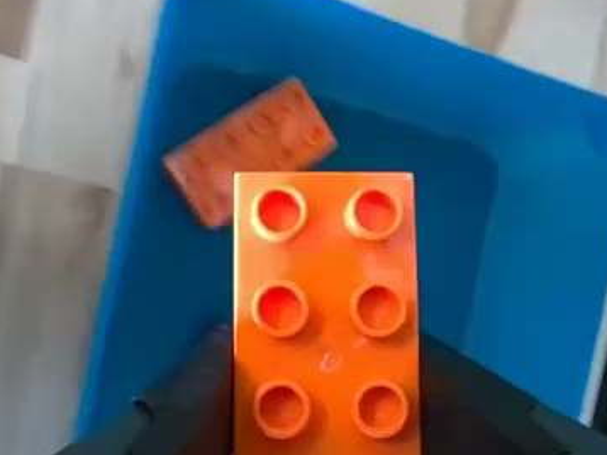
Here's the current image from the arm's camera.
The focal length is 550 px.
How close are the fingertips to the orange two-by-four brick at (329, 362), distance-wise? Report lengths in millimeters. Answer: Approx. 19 mm.
